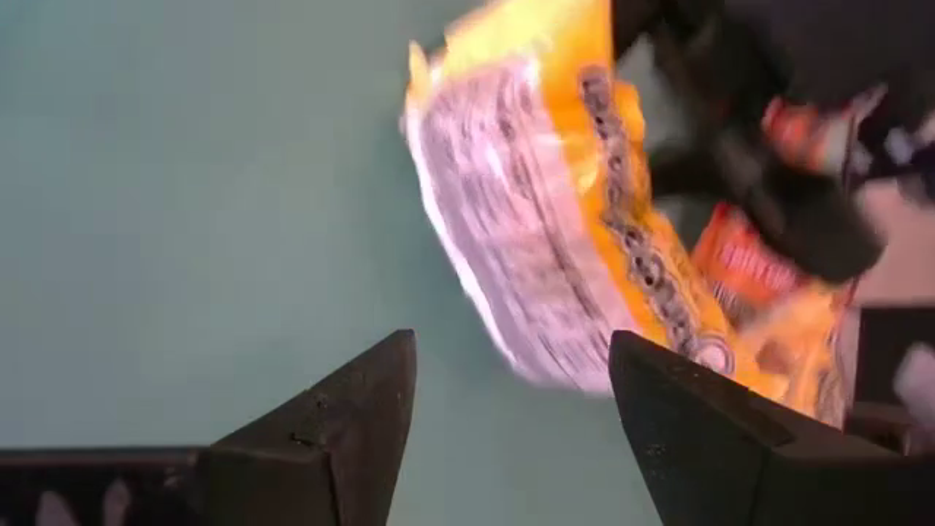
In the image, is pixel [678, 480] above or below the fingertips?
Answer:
below
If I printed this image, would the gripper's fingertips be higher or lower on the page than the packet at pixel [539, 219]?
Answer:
lower
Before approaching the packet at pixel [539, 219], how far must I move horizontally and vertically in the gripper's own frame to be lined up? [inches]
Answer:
0.3 right / 0.9 up
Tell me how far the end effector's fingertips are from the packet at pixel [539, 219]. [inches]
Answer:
1.5
